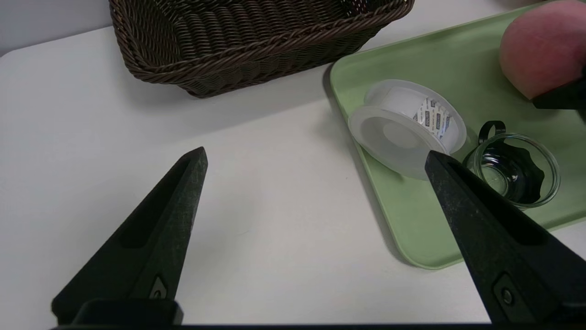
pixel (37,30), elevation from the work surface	0.02 m
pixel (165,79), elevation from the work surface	0.10 m
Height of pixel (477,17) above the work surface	0.00 m
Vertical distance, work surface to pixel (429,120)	0.10 m
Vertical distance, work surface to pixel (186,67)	0.10 m
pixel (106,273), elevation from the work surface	0.25 m
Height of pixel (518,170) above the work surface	0.02 m
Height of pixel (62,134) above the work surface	0.00 m
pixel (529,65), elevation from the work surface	0.06 m
